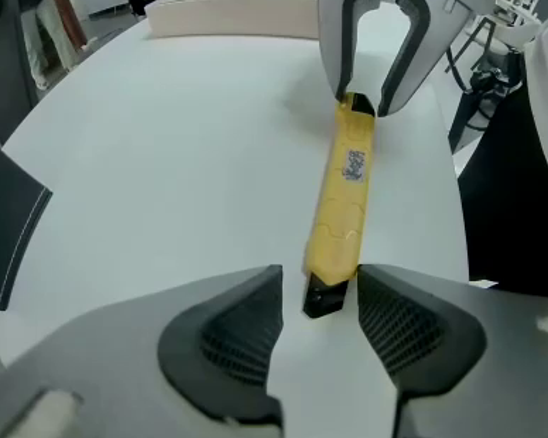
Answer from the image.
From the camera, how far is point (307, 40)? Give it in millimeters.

219mm.

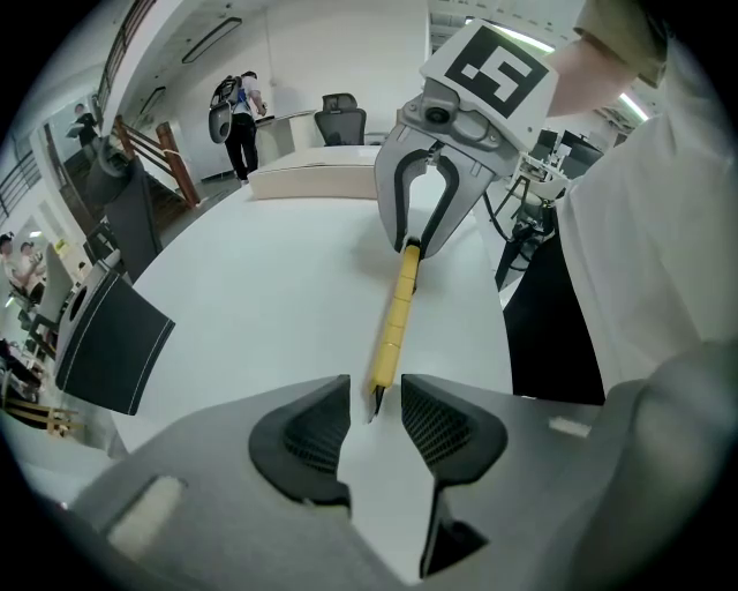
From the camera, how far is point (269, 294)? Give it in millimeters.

162mm.

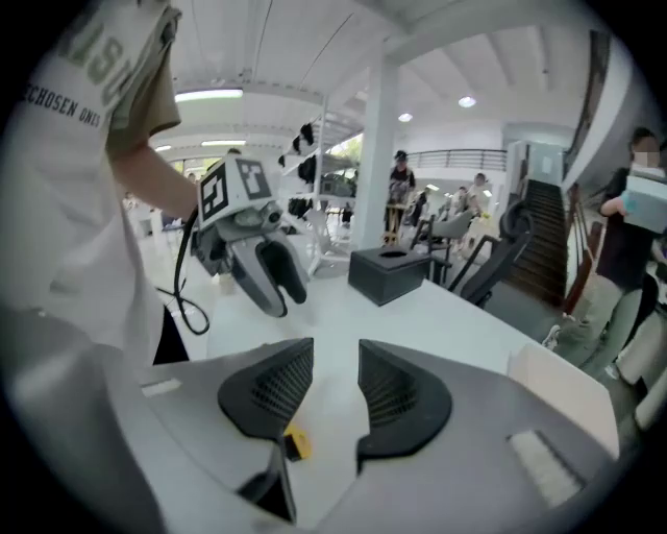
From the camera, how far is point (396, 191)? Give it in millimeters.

2206mm.

